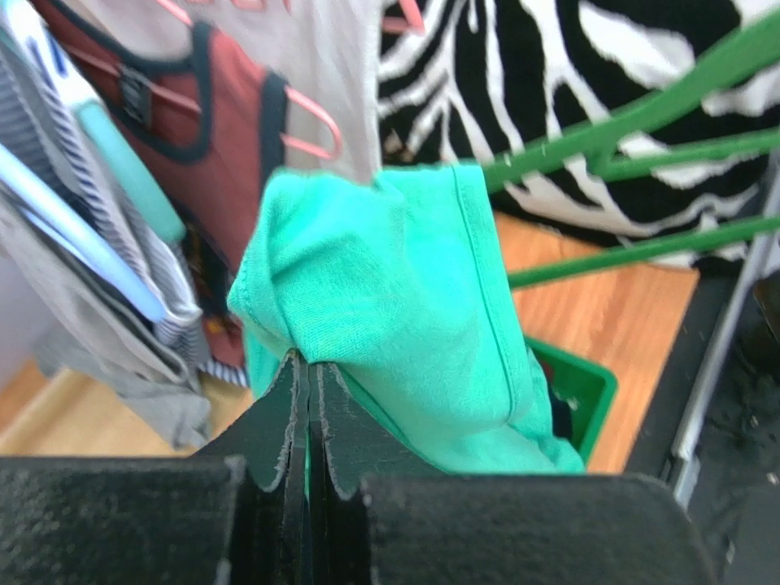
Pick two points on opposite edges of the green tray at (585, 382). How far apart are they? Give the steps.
Actual span: about 6.2 cm
Edge pixels: (560, 398), (613, 375)
Span in the image = sqrt((613 - 560)^2 + (398 - 375)^2) = 58 px
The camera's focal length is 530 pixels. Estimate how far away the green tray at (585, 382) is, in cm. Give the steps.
Distance from the camera = focal length * actual span / span in the image = 530 * 6.2 / 58 = 56.7 cm
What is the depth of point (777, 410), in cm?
52.9
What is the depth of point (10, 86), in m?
0.422
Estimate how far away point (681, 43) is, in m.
0.530
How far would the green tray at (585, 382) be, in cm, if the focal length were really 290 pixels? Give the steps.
Distance from the camera = focal length * actual span / span in the image = 290 * 6.2 / 58 = 31.0 cm
